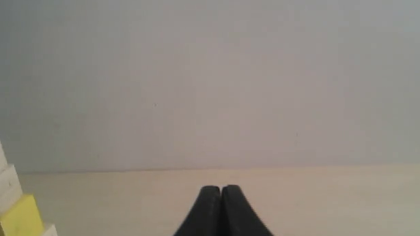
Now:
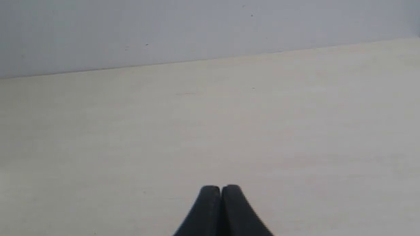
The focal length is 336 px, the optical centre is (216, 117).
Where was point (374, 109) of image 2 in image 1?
out of view
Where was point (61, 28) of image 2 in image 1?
[133, 133]
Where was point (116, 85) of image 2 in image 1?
[172, 187]
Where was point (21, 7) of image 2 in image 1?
[104, 115]
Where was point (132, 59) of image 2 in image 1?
[187, 161]
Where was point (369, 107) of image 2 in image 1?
out of view
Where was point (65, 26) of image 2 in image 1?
[136, 132]
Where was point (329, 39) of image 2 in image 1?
[370, 156]
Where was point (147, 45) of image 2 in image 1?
[201, 150]
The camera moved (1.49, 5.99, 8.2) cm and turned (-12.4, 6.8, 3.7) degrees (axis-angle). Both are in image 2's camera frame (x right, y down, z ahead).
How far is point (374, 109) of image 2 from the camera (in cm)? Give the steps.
In image 1: out of view, so can't triangulate
Depth ≈ 49.0 cm
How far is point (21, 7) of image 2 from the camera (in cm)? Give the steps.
In image 1: (104, 115)
Lens distortion: small
Corrected for the turn = (104, 115) rotated by (12.4, -6.8, -3.7) degrees = (52, 48)
Shift in y = 48 - 7 = 41 px
Pixels from centre = 48 - 117 = -69 px
Depth = (focal length × move down - pixels from centre × move ahead) / shift = (336 × 5.99 - (-69) × 8.2) / 41 = (2012.64 - (-565.8)) / 41 = 2578.44 / 41 = 62.9 cm
